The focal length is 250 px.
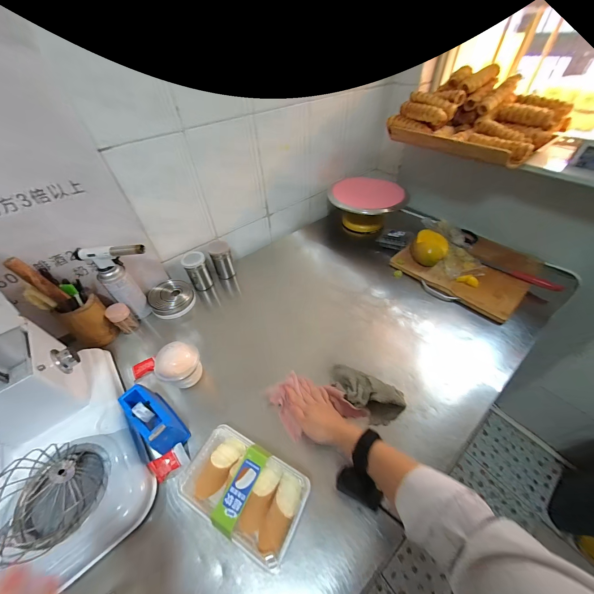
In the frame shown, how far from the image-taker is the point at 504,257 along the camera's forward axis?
804 millimetres

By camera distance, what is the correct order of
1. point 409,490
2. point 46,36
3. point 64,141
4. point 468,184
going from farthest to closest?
point 468,184
point 64,141
point 46,36
point 409,490

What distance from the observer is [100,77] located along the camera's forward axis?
1.512ft

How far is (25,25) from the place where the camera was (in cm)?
37.9

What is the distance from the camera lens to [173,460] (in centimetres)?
47.2

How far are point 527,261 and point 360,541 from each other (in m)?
0.898

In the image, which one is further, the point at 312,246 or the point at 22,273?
the point at 312,246

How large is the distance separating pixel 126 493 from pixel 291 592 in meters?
0.309

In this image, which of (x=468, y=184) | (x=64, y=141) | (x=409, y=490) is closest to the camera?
(x=409, y=490)

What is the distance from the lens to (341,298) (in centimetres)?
77.0

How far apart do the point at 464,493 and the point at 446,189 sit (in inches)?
40.00

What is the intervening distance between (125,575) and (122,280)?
57.1cm

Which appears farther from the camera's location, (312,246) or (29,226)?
(312,246)

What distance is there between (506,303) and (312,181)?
2.399 feet

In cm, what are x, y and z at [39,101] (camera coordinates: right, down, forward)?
(-44.7, -34.0, 43.6)

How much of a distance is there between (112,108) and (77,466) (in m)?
0.678

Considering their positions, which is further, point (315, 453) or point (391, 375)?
point (391, 375)

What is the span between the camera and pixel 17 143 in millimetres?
451

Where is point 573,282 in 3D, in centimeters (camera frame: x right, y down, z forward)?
(82.1, -4.3, 74.4)

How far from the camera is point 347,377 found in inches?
22.29

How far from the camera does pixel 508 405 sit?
1.259 m

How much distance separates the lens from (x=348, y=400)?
0.535 m

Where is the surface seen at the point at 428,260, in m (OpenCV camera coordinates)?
(0.410, -0.113, 0.780)
